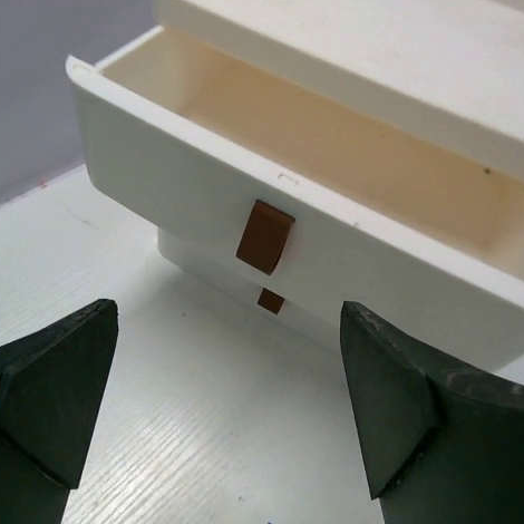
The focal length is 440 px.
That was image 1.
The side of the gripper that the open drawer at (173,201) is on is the left.
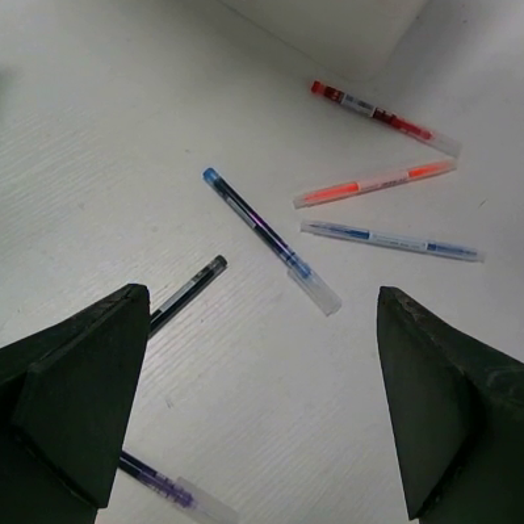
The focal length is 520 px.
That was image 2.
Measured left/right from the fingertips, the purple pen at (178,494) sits 55 millimeters left.
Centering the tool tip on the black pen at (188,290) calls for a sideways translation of 57 millimeters left.
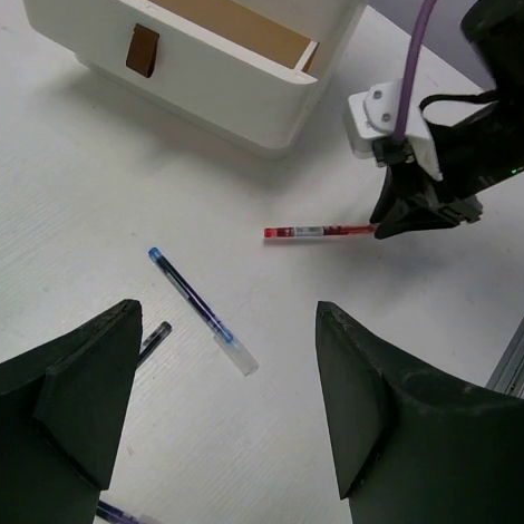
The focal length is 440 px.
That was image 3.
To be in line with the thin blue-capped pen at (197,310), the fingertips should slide 35 millimeters left.
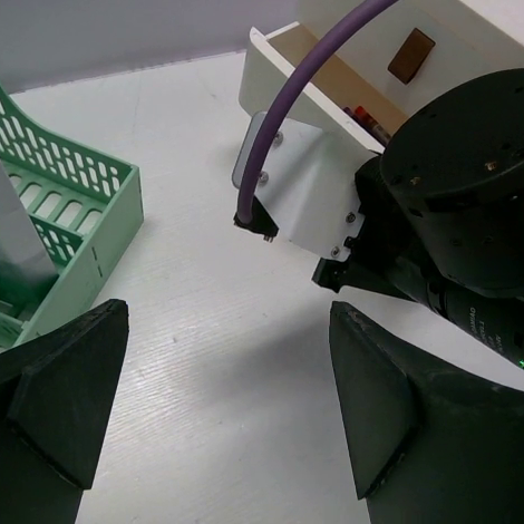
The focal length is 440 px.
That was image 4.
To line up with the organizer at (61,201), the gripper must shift left.
